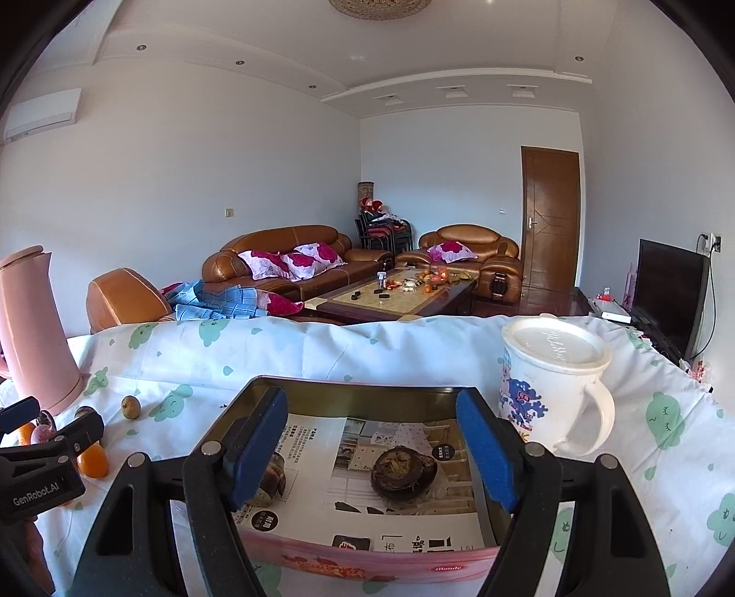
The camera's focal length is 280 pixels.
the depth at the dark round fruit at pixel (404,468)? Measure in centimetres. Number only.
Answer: 16.8
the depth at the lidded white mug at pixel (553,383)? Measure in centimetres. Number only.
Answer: 16.3
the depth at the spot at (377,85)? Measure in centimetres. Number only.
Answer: 285.6
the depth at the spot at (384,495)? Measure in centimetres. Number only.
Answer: 16.3
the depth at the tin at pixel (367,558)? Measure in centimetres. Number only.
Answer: 9.5
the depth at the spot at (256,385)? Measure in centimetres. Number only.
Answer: 24.4
